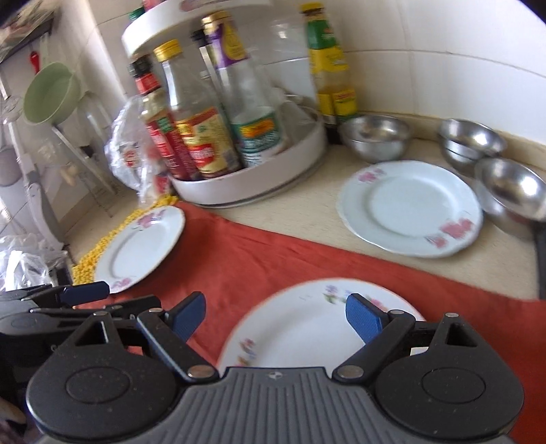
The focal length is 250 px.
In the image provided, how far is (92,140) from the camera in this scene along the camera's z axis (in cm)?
45.8

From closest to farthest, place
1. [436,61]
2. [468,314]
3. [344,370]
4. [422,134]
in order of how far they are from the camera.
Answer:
[344,370] < [468,314] < [436,61] < [422,134]

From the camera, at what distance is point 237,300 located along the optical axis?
9.96 inches

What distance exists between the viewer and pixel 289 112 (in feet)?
1.383

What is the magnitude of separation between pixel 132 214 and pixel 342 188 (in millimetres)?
376

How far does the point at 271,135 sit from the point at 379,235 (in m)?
0.186

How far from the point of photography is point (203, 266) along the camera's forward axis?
0.989 feet

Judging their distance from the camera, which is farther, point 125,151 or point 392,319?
point 125,151

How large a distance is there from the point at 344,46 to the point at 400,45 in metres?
0.106

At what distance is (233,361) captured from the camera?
191 mm

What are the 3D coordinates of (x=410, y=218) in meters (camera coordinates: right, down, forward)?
(0.152, -0.021, 0.258)

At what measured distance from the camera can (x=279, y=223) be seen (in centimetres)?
32.6

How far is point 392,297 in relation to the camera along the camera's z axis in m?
0.189

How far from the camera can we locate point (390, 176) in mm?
314

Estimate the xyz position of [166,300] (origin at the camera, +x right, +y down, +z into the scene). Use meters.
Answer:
(-0.130, 0.075, 0.277)

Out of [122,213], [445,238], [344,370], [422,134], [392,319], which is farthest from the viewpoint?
[122,213]

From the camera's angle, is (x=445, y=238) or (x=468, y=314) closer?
(x=468, y=314)

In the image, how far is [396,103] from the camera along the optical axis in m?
0.382

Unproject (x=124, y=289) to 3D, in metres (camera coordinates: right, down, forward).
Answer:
(-0.189, 0.067, 0.275)

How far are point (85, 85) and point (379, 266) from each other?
72.1cm

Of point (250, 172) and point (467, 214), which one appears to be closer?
point (467, 214)

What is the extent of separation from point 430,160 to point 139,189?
0.463m

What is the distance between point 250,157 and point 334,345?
26.1 cm
